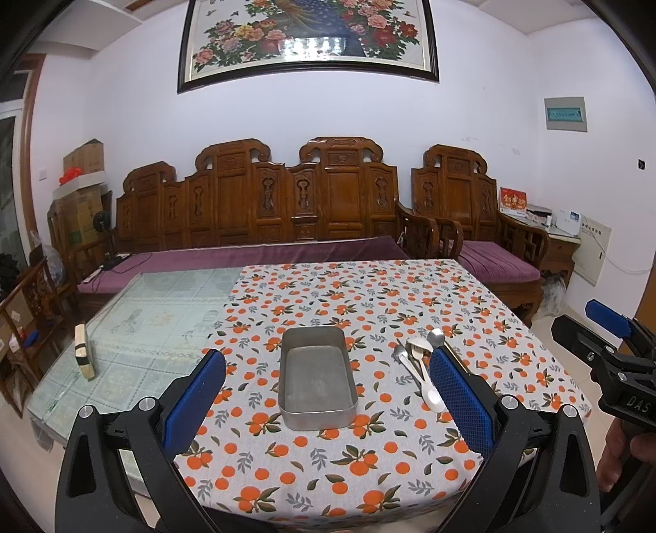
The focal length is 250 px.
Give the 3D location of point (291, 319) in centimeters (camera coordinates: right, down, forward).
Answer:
(-9.1, 10.2, 62.5)

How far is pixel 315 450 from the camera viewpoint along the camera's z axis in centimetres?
31.4

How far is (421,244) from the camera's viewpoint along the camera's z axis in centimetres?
113.9

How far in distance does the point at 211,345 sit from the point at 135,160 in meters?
1.807

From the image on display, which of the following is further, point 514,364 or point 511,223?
point 511,223

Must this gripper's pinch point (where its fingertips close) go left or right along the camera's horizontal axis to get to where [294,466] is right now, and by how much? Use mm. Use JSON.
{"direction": "left", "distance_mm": 48}

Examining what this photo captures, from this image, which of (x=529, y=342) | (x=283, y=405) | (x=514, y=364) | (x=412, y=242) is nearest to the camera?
(x=283, y=405)

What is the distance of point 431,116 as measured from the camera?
1340mm

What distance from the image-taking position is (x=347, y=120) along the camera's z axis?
1366 millimetres

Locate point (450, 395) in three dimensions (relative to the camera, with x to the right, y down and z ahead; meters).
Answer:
(0.052, 0.049, 0.089)

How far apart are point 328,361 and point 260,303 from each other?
0.295 meters

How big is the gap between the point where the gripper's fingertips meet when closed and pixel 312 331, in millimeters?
395

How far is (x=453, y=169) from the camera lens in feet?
4.777

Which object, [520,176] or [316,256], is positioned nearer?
[316,256]

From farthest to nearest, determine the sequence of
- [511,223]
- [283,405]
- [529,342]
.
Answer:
1. [511,223]
2. [529,342]
3. [283,405]

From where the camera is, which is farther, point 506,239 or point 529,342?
point 506,239

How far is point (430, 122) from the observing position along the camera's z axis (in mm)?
1359

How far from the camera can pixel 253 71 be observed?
1.174 meters

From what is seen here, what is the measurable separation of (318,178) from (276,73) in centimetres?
80.7

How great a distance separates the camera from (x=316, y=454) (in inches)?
12.17

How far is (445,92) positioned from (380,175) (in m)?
0.838

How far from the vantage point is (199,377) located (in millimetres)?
87

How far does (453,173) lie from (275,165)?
1184 mm

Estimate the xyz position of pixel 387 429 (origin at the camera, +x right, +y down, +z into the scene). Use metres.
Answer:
(0.096, 0.240, 0.345)

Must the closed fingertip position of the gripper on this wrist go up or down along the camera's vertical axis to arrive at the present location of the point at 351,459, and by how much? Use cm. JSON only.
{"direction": "down", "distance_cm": 22.9}

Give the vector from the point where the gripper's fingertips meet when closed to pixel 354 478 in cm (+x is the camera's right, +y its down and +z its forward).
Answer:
(3.7, 24.4, 13.9)

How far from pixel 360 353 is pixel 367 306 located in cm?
18.5
